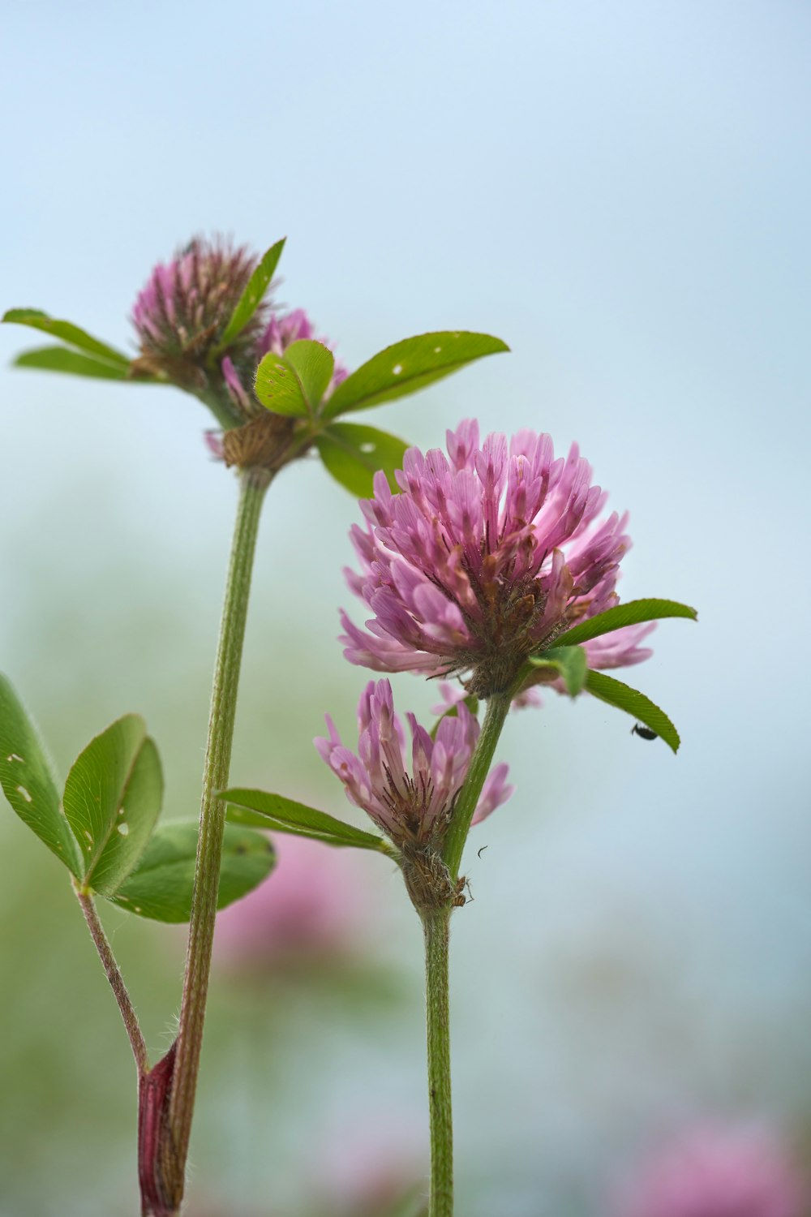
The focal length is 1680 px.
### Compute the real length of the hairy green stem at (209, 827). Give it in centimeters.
6.7

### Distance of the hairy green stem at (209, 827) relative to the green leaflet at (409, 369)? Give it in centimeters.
5.7

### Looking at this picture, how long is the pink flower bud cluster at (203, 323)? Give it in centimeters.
2.4

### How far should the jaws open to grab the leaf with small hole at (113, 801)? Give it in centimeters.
0.9

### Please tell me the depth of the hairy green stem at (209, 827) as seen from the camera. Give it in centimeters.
15.3

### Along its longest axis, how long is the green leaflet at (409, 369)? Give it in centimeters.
2.1

